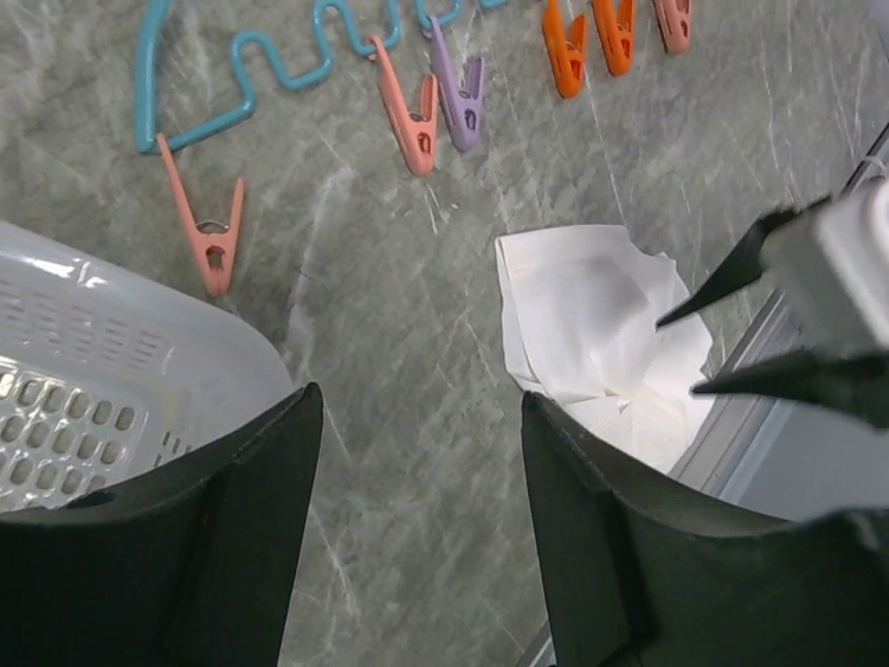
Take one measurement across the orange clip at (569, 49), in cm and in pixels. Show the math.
Actual size ~ 2.7 cm
Opposite edges: (547, 49), (585, 49)
Apparent size = 585 - 547 = 38 px
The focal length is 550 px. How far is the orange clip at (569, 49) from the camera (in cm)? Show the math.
Depth = focal length * actual size / apparent size = 550 * 2.7 / 38 = 39.1 cm
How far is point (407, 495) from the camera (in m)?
0.32
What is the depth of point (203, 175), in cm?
26.8
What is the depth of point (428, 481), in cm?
32.7
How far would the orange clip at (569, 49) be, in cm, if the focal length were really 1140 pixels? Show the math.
Depth = focal length * actual size / apparent size = 1140 * 2.7 / 38 = 81.0 cm
